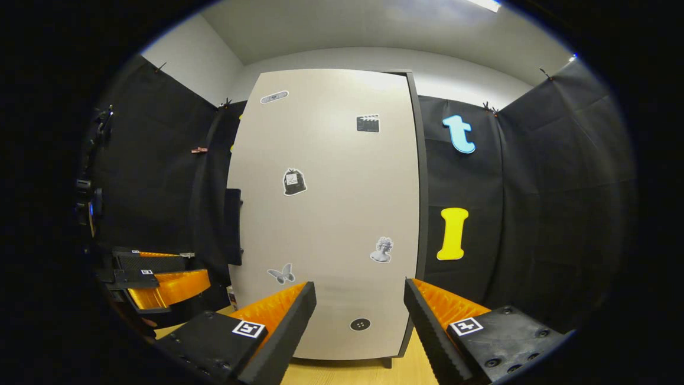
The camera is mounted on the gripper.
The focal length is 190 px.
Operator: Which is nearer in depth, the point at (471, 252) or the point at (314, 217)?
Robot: The point at (314, 217) is closer.
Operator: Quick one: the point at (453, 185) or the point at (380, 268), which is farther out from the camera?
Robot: It would be the point at (453, 185).
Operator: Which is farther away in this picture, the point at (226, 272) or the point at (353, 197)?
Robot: The point at (226, 272).
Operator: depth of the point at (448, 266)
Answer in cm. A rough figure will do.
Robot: The camera is 78 centimeters from the point at (448, 266).
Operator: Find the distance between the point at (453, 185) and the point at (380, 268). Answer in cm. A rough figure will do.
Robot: Around 75 centimeters, point to point.
